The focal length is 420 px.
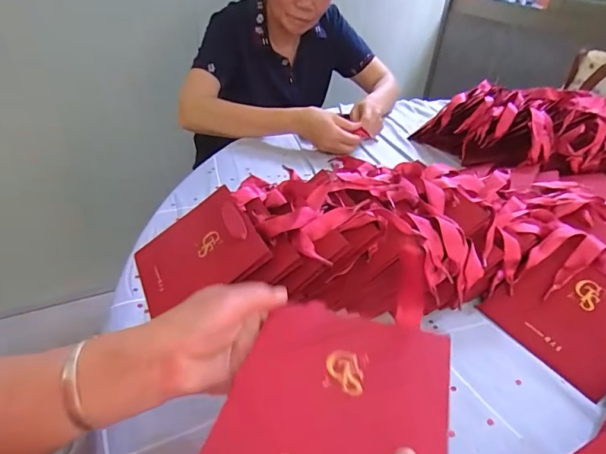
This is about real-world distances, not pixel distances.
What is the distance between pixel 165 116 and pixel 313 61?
521 millimetres

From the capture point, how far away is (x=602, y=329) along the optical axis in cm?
42.7

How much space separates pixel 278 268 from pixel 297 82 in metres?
0.810

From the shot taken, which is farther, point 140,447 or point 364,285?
point 364,285

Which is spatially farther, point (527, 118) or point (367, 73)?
point (367, 73)

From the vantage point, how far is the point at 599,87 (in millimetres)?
987

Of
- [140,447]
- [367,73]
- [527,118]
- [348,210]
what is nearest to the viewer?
[140,447]

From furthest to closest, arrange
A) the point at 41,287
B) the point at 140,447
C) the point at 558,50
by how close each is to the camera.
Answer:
the point at 558,50 > the point at 41,287 > the point at 140,447

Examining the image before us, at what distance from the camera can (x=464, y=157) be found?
0.842 m

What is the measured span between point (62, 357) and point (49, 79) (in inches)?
21.47

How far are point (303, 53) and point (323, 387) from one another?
101.6cm

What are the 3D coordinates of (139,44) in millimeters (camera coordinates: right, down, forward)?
(-219, -245, 568)

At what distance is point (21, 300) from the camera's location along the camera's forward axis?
1.028m

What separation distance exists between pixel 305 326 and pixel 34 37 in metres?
0.570

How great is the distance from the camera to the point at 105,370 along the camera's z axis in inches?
11.29

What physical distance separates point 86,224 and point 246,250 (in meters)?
0.711

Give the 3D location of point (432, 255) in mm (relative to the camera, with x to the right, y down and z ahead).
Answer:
(138, 30, 440)

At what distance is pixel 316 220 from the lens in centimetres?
44.6

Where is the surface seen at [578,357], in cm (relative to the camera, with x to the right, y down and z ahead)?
(28.3, 13.4, 42.3)

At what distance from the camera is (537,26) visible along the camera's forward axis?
4.865 feet

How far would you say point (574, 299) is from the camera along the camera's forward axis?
449 millimetres

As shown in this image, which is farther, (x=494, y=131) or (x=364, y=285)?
(x=494, y=131)

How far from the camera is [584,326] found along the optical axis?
0.434 m
